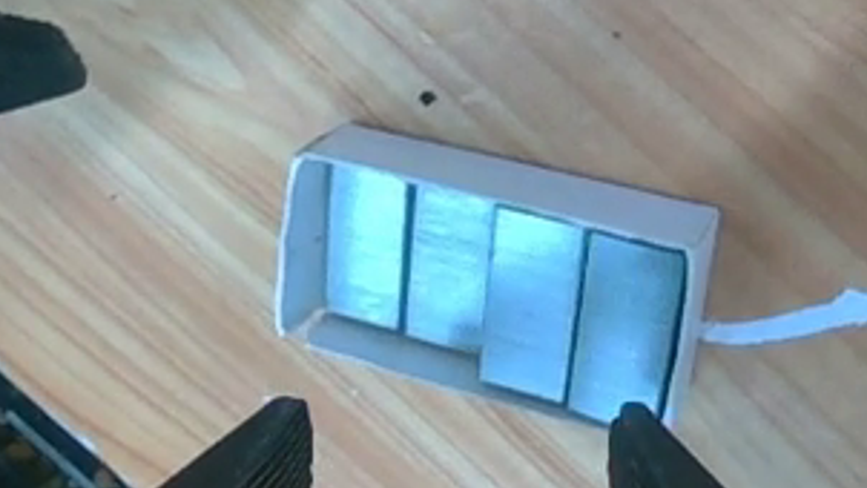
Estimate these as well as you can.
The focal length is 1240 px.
Prompt: The box at [506, 176] — how wide is it in reality? Tell me briefly.
Response: The box at [506, 176] has a width of 3.3 cm.

Prompt: How long is the box at [506, 176] from one end to the other? Tell me briefly.
Response: At its longest, the box at [506, 176] measures roughly 5.9 cm.

Prompt: Quick one: depth of the box at [506, 176]? Tell me briefly.
Response: From the lens, the box at [506, 176] is about 16.4 cm away.

